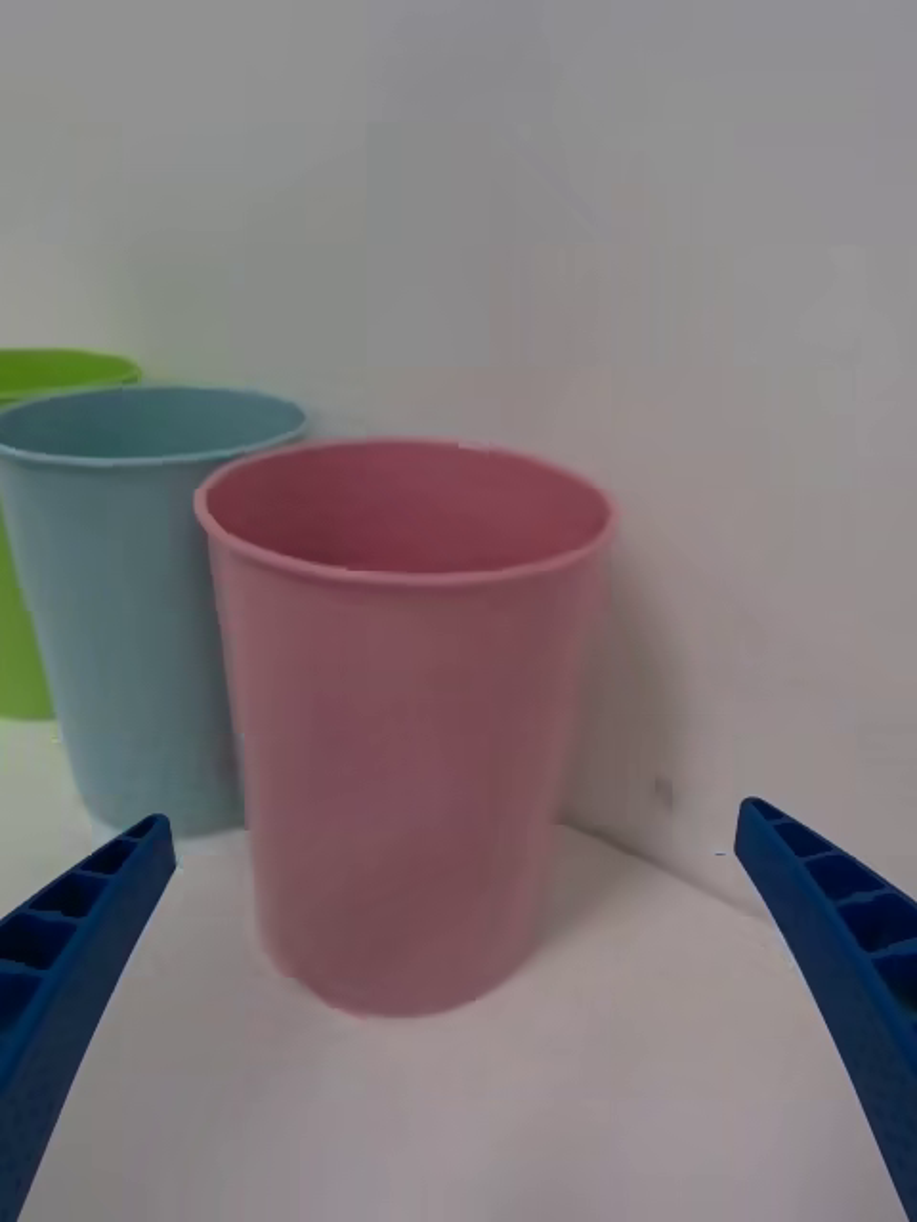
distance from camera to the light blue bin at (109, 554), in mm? Maybe 338mm.
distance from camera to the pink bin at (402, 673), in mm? Maybe 251mm.
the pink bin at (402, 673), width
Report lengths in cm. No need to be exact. 14cm, roughly.
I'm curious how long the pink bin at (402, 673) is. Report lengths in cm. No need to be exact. 26cm or so.
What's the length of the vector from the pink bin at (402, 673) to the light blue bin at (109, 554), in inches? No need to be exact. Around 7in, point to point.
